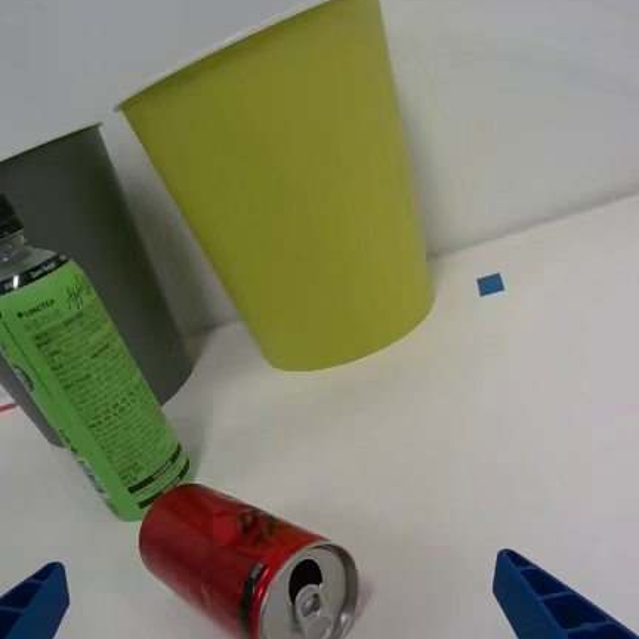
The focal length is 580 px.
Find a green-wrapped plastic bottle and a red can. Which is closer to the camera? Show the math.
Green-wrapped plastic bottle: pixel (70, 367), depth ≈ 32.6 cm
Red can: pixel (246, 570), depth ≈ 22.5 cm
Comparison: 22.5 < 32.6
Closer to the camera: red can
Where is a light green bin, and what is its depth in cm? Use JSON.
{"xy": [301, 185], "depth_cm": 38.3}
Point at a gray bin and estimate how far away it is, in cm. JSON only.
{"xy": [104, 227], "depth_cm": 46.0}
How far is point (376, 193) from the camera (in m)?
0.402
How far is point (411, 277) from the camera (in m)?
0.449
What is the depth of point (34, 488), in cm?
48.0
